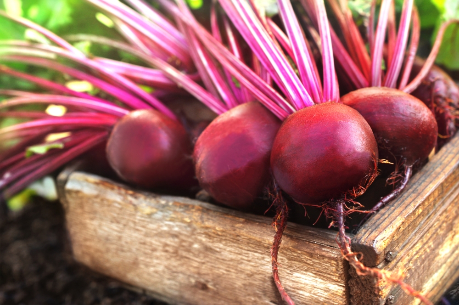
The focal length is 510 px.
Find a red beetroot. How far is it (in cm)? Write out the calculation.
Pixel: (323, 153)
Endpoints: (274, 176), (371, 130)
Size in the image = √((371 − 274)² + (176 − 130)²) = 107 px
Physical size ≈ 7.3 cm
Distance from the camera = focal length × physical size / size in the image = 510 × 7.3 / 107 = 34.8 cm
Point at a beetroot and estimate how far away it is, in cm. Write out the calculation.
Pixel: (396, 129)
Endpoints: (379, 88), (411, 173)
Size in the image = √((411 − 379)² + (173 − 88)²) = 91 px
Physical size ≈ 6.9 cm
Distance from the camera = focal length × physical size / size in the image = 510 × 6.9 / 91 = 38.7 cm
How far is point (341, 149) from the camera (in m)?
0.342
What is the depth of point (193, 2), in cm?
65.8
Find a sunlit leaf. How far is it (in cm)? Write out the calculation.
Pixel: (42, 149)
Endpoints: (25, 152), (63, 144)
Size in the image = √((63 − 25)² + (152 − 144)²) = 39 px
Physical size ≈ 3.8 cm
Distance from the camera = focal length × physical size / size in the image = 510 × 3.8 / 39 = 49.7 cm
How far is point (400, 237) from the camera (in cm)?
35.4
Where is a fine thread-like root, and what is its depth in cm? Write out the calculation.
Pixel: (390, 194)
Endpoints: (359, 227), (412, 165)
Size in the image = √((412 − 359)² + (227 − 165)²) = 82 px
Physical size ≈ 6.0 cm
Distance from the camera = focal length × physical size / size in the image = 510 × 6.0 / 82 = 37.3 cm
